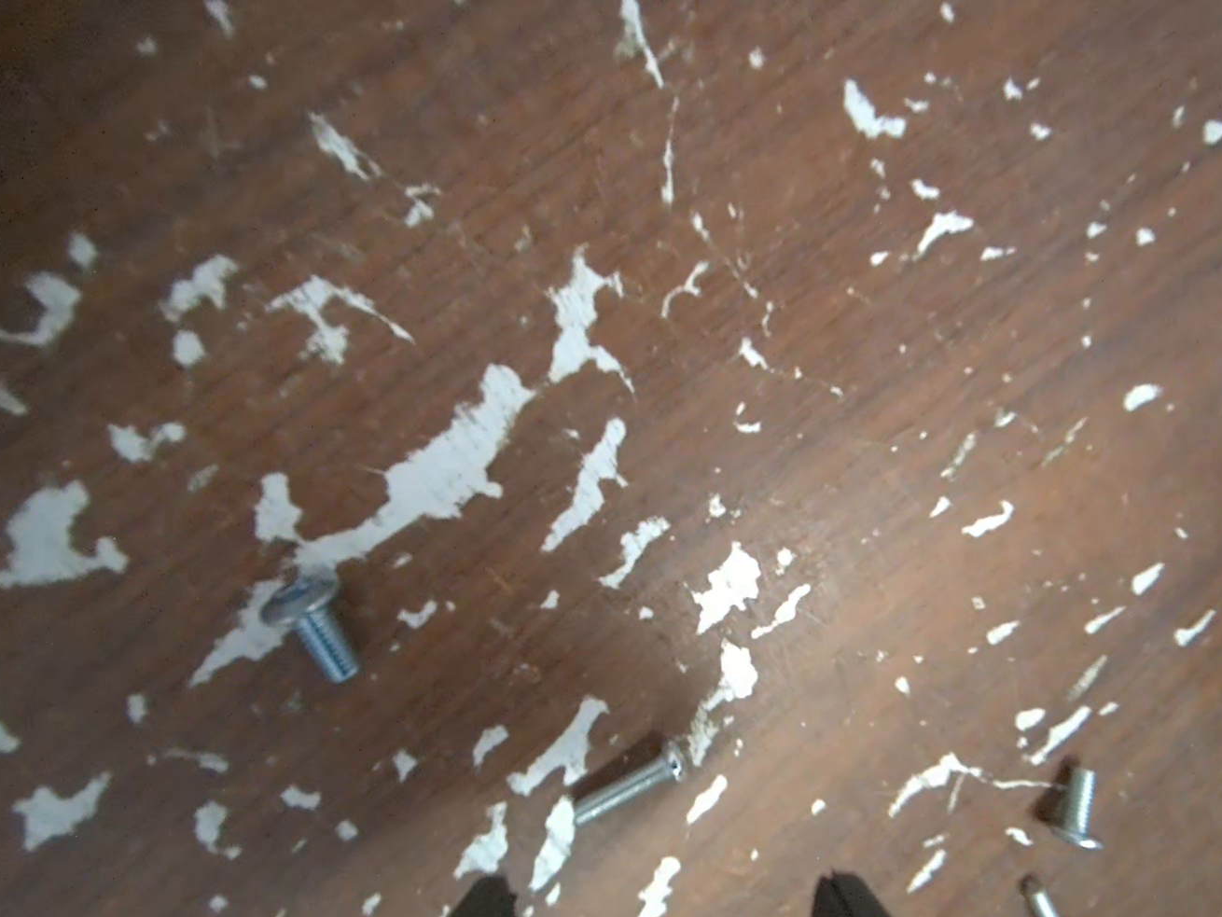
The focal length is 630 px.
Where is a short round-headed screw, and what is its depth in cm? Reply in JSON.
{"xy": [314, 620], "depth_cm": 9.6}
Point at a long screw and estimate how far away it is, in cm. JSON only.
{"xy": [626, 783], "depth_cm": 11.5}
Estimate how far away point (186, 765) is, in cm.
10.1
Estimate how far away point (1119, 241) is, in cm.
12.1
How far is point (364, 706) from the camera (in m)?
0.106
